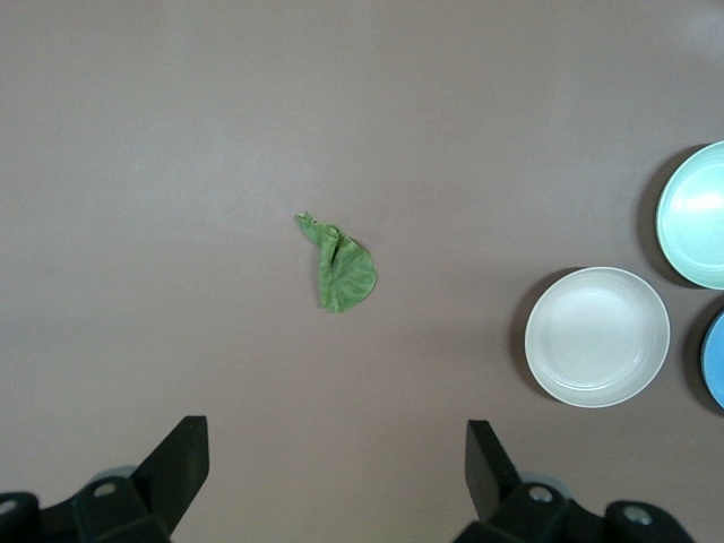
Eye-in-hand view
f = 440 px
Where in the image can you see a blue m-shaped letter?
I can't find the blue m-shaped letter in this picture.

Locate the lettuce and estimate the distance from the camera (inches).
(341, 269), 23.8 inches

